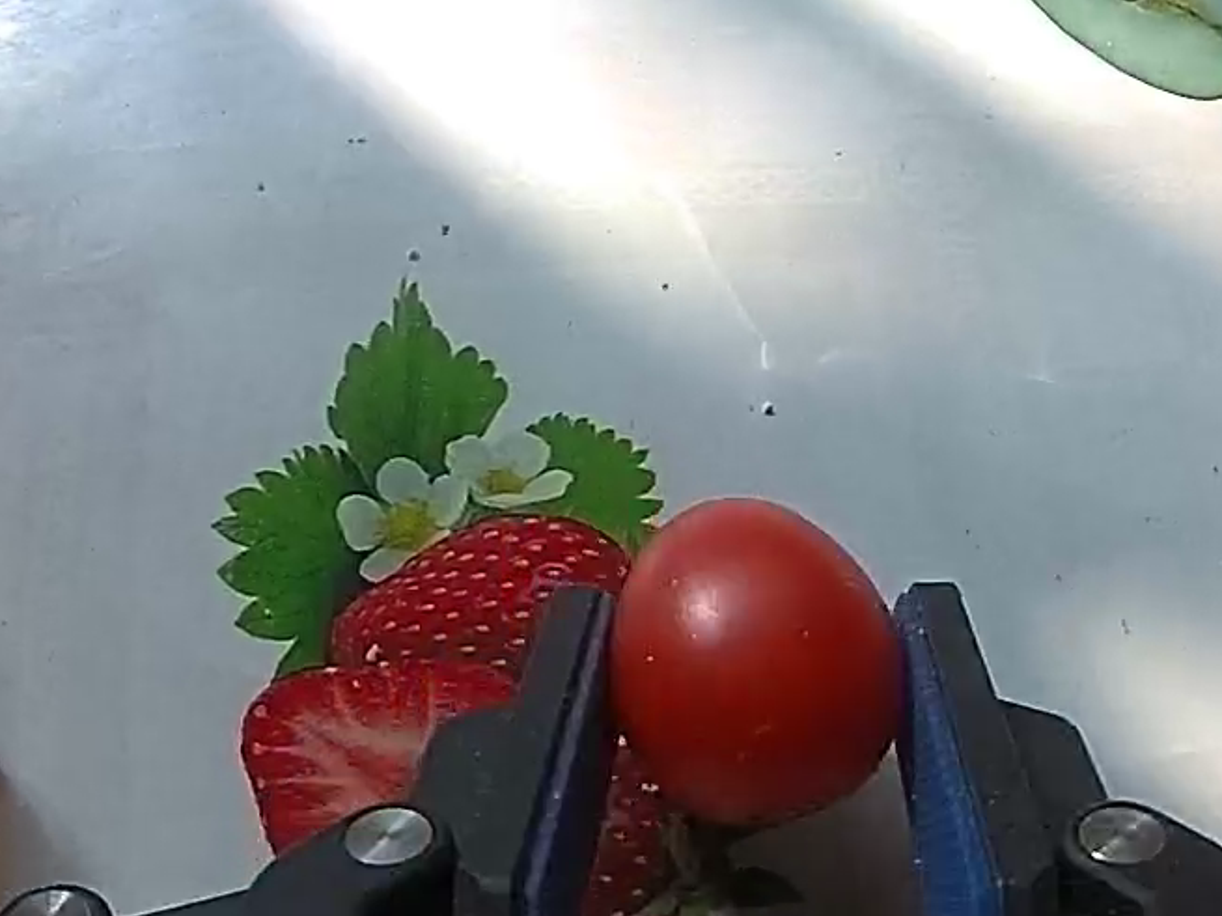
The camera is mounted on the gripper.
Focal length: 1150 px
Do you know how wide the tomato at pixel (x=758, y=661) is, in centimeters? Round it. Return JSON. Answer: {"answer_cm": 3}
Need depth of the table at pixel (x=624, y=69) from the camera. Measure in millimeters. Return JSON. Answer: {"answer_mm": 187}
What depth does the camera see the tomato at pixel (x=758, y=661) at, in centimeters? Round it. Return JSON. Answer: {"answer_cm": 10}
